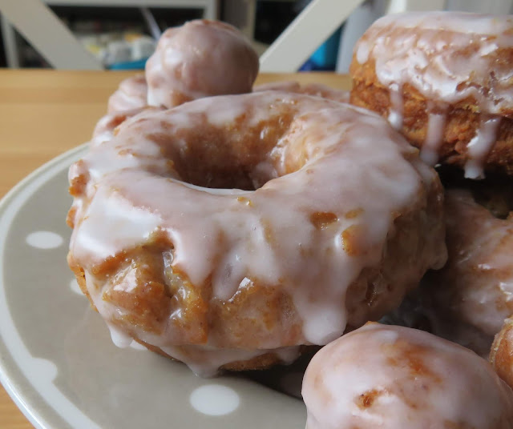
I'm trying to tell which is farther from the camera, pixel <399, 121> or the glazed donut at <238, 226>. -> Pixel <399, 121>.
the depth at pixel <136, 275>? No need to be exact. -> Roughly 20 centimeters.
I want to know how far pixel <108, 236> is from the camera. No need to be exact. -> Roughly 20 centimeters.
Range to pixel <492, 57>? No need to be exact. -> Roughly 23 centimeters.
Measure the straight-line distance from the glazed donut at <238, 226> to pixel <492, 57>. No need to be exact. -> Roughly 8 centimeters.
